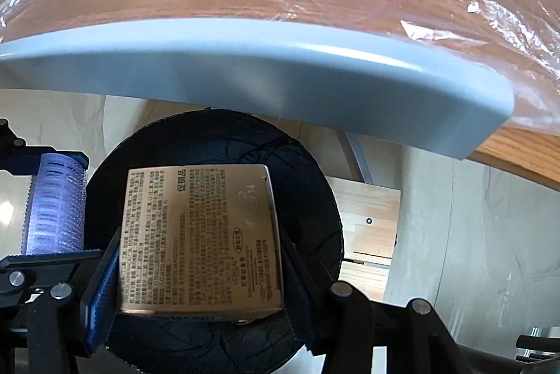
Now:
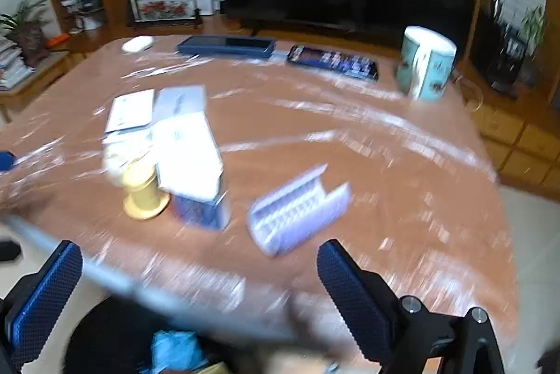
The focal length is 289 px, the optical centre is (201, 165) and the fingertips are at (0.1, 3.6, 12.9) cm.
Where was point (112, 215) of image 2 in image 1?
out of view
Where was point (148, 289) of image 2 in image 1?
[153, 23]
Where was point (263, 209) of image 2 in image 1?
out of view
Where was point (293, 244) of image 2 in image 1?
out of view
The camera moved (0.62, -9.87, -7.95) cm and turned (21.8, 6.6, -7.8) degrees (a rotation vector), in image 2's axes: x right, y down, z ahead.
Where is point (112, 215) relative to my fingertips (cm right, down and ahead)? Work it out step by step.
In image 1: out of view, so can't triangulate
Depth by eye ≈ 25.1 cm
Right of the camera ≈ -8.1 cm
Down from the camera ≈ 4.6 cm
From the fingertips = (right, down, depth) - fingertips = (-8.1, 4.6, 25.1) - (0.1, 3.6, 12.9) = (-8.2, 1.0, 12.2) cm
Is that point where the fingertips would close? no
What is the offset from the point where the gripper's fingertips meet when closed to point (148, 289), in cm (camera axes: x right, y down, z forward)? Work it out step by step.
In image 1: (153, 23)
Lens distortion: too large to triangulate
Depth by eye ≈ 17.8 cm
Right of the camera ≈ -3.5 cm
Down from the camera ≈ 8.3 cm
From the fingertips = (right, down, depth) - fingertips = (-3.5, 8.3, 17.8) - (0.1, 3.6, 12.9) = (-3.6, 4.7, 4.9) cm
Is that point where the fingertips would close? no
